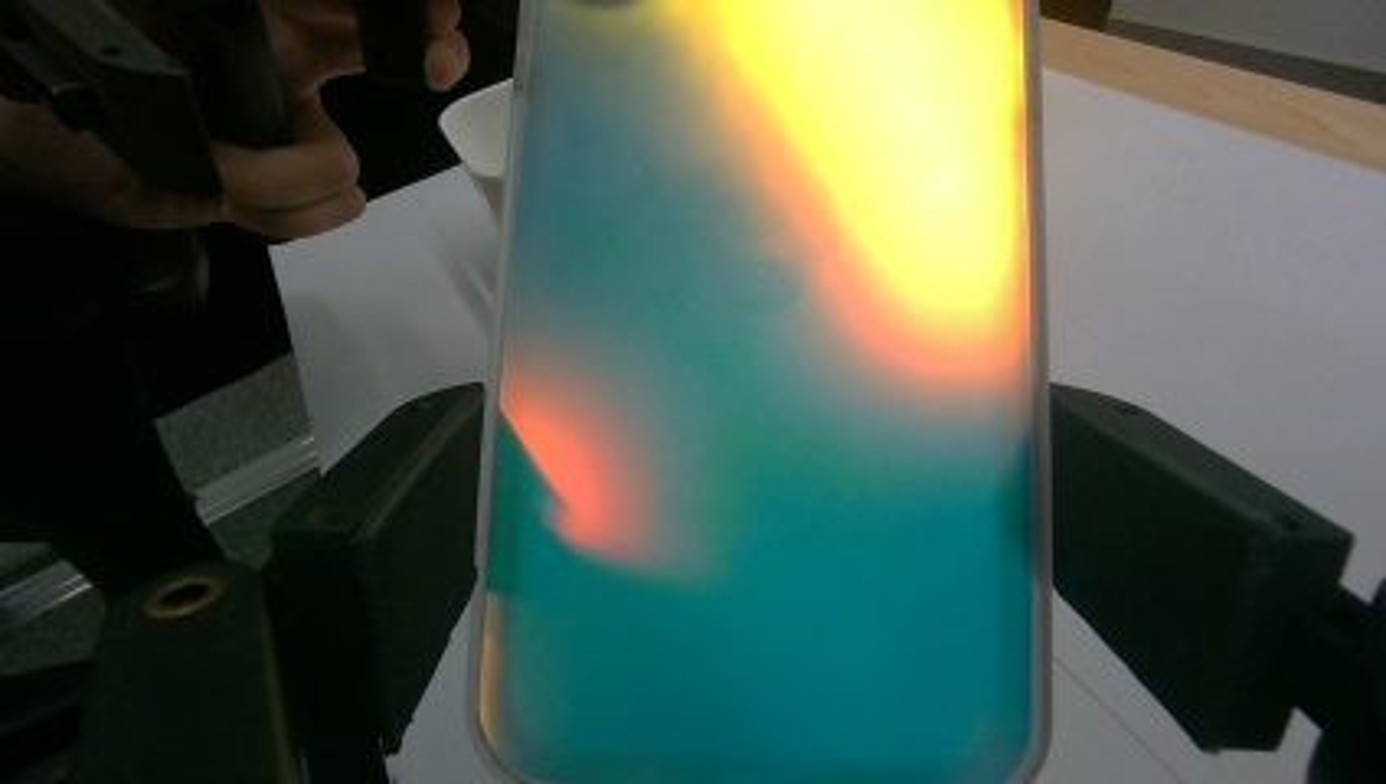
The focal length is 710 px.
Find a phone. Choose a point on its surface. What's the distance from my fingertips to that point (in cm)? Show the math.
Where the fingertips would meet: at (748, 432), depth ≈ 11.2 cm
Phone: at (763, 619), depth ≈ 7.9 cm
Ahead = object depth - fingertip depth = 7.9 - 11.2 = -3.3 cm
Right of the fingertips ≈ -0.1 cm
Down from the fingertips ≈ 1.9 cm
Straight-line distance = √(ahead² + right² + down²) = √((-3.3)² + (-0.1)² + 1.9²) = 3.8 cm
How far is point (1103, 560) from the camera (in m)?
0.078
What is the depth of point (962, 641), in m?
0.078
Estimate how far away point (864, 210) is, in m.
0.081
